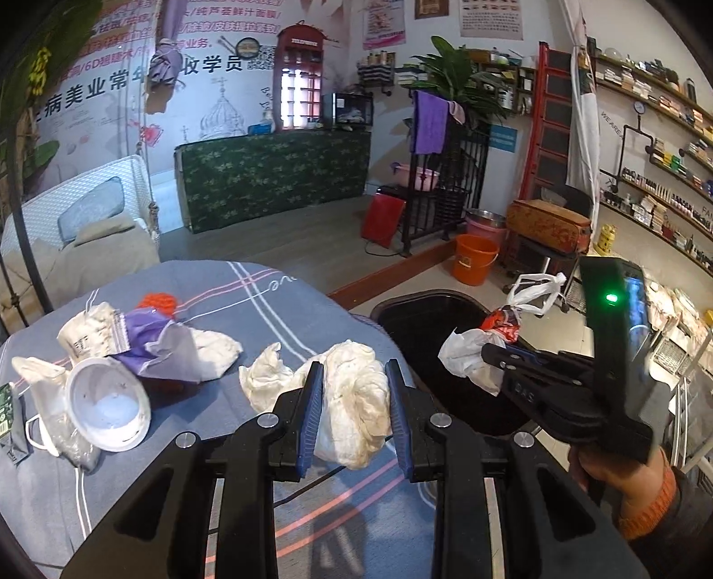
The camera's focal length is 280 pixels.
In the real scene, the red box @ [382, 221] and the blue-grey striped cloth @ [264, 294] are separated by 145.2 centimetres, point to point.
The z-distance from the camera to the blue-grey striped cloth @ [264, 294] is 38.4 centimetres.
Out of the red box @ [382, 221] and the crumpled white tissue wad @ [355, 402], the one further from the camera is the red box.
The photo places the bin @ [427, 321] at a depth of 49.8 centimetres.
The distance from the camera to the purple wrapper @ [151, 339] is 18.2 centimetres.
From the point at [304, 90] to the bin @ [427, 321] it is 280.0 centimetres.
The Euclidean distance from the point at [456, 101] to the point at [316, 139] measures 127.0 centimetres.
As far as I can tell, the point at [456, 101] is 161.0 centimetres from the camera.
